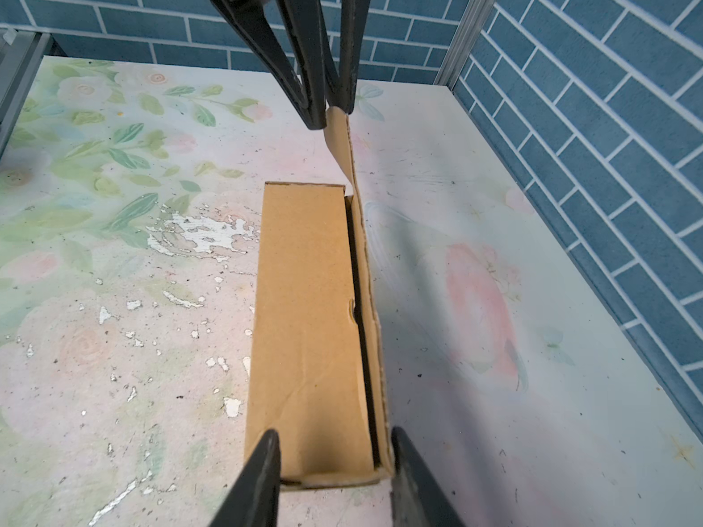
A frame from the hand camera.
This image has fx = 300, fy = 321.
The depth of the box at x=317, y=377 is 13.1 cm.
The lateral move that lines the hand up with the box is 0.4 cm left.
